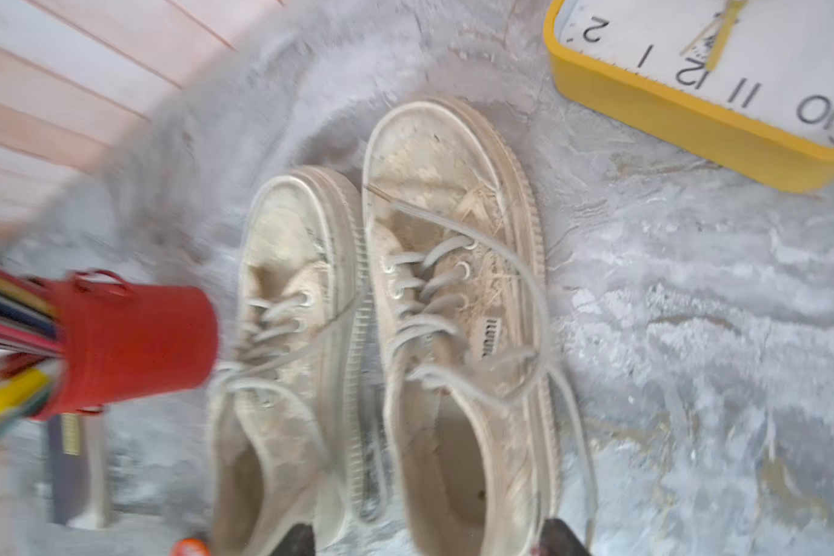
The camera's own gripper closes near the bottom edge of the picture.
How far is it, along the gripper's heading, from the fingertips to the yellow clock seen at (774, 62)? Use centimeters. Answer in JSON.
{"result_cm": 12.9}
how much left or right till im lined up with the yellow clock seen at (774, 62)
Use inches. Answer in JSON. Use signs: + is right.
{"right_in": 5.5}
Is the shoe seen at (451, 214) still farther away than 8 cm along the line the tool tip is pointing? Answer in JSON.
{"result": true}
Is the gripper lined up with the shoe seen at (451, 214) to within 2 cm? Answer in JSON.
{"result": false}
